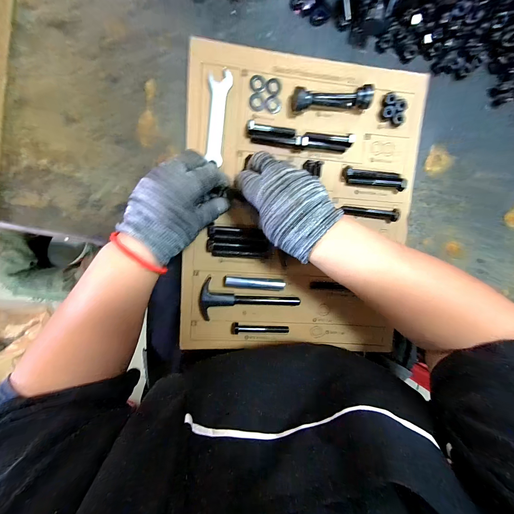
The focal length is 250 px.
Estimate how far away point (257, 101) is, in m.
0.305
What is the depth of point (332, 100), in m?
0.295
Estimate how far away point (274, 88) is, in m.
0.304
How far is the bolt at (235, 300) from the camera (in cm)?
33.4
